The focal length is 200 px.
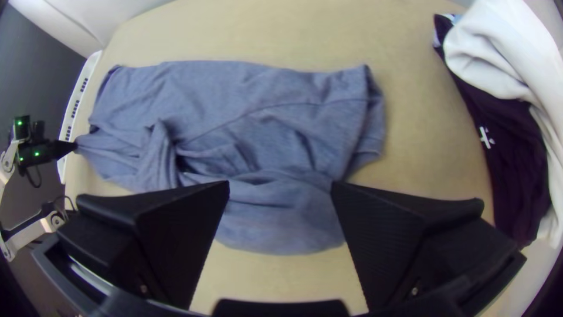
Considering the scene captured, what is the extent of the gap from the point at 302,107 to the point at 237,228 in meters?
0.139

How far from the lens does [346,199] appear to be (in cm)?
9.6

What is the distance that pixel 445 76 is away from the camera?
18.1 centimetres

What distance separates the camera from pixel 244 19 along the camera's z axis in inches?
11.24

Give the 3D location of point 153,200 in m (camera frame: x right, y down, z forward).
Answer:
(-0.045, 0.023, 0.057)

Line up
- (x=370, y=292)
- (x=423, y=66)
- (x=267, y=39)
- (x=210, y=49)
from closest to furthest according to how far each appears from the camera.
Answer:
(x=370, y=292) → (x=423, y=66) → (x=267, y=39) → (x=210, y=49)

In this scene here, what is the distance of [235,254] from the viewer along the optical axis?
196mm

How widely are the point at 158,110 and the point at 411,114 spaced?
347 mm

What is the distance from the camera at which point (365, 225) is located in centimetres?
7.4

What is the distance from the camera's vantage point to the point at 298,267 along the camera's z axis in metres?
0.176

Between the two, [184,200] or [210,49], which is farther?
[210,49]

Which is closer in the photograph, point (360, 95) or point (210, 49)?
point (360, 95)

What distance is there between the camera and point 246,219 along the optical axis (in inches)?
7.30

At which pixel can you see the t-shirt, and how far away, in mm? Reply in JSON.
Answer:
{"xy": [281, 217], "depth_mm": 178}

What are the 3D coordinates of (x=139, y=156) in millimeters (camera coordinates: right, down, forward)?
(-224, 34, 257)

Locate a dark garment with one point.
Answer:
(504, 146)

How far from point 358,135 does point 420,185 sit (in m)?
0.087

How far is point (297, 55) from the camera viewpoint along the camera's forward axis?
0.786 ft

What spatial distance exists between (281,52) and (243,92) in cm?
7.5
